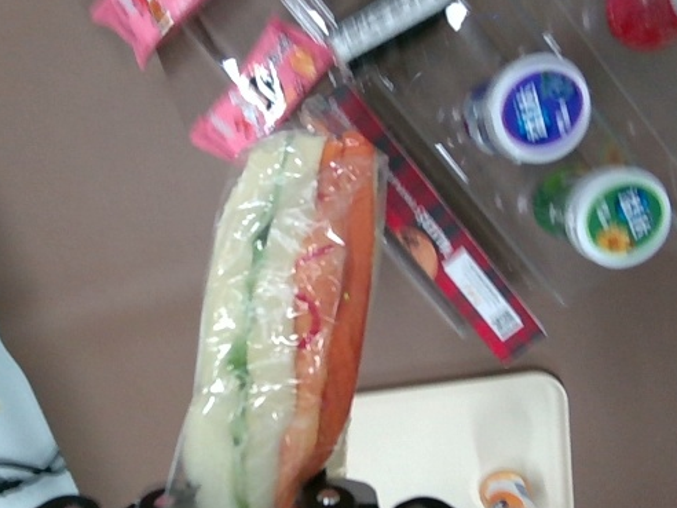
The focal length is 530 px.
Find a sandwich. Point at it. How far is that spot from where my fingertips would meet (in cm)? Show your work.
Where the fingertips would meet: at (274, 452), depth: about 15.5 cm
Sandwich: at (281, 354), depth: about 14.0 cm
Forward = object depth - fingertip depth = 14.0 - 15.5 = -1.5 cm
Right of the fingertips: about 0.3 cm
Down from the fingertips: about -3.1 cm
Straight-line distance = sqrt(forward^2 + right^2 + down^2) = sqrt((-1.5)^2 + 0.3^2 + (-3.1)^2) = 3.5 cm
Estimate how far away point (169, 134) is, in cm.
48.3
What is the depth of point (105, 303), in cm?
53.3
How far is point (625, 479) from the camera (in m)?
0.54
